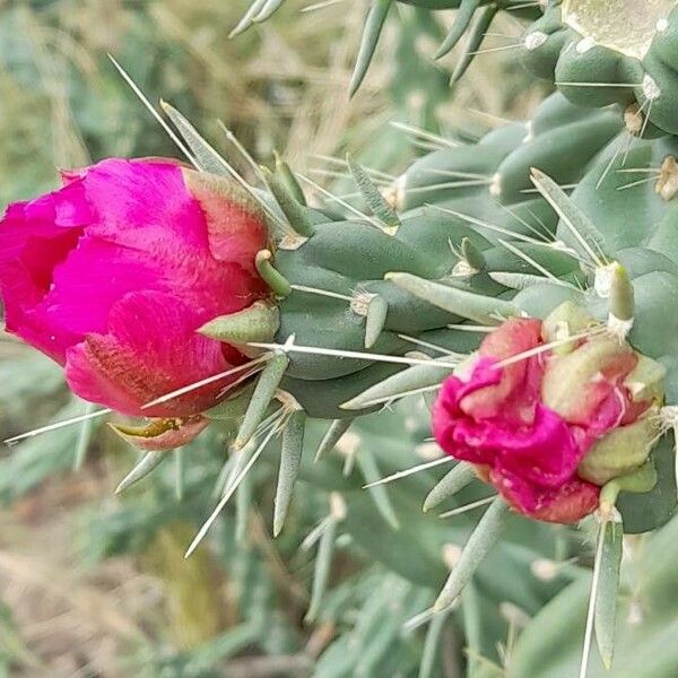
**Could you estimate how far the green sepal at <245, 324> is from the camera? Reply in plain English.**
Estimated at 23.7 cm.

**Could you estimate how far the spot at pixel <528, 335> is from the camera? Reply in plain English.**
Around 22.7 cm.

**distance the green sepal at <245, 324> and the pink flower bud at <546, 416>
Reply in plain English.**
Straight line: 4.3 cm.

